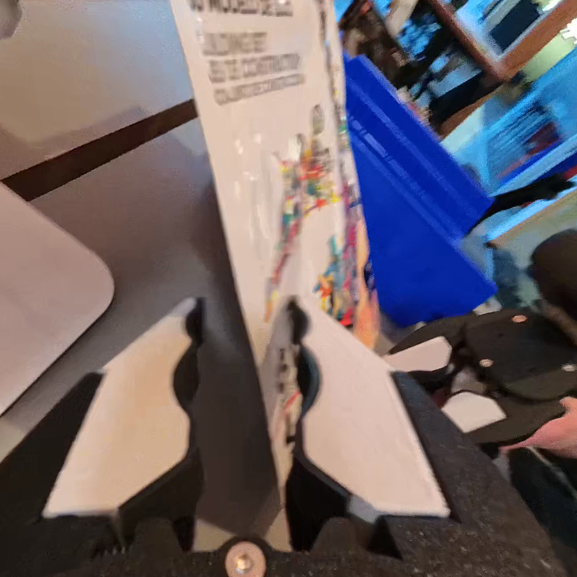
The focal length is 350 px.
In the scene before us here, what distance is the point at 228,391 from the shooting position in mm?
232

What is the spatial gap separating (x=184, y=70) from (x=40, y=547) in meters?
0.474

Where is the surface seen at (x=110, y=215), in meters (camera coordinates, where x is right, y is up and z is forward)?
(-0.131, 0.050, 0.253)

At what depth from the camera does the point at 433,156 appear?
19.50 inches

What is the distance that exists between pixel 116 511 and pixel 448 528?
0.057 m

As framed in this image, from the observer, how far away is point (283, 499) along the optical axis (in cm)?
20.5

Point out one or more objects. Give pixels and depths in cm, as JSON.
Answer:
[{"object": "blue bin", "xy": [410, 198], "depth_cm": 32.2}, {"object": "grey table", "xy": [127, 212], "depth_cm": 26.5}]

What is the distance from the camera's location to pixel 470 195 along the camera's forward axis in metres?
0.503

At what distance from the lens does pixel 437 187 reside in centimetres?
50.7

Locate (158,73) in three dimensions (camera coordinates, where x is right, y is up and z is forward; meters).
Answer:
(-0.138, 0.215, 0.388)

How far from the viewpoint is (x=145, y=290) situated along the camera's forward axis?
0.775 feet

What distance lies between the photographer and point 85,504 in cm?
5.4

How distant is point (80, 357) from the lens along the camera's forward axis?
18.7 centimetres

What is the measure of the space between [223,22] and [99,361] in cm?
17.0
